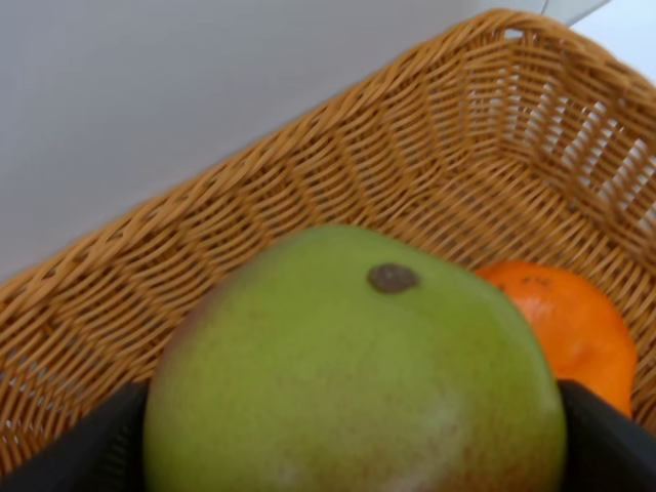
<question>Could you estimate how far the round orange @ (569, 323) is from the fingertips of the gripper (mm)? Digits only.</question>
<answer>103</answer>
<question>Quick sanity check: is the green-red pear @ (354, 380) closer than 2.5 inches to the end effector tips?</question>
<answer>yep</answer>
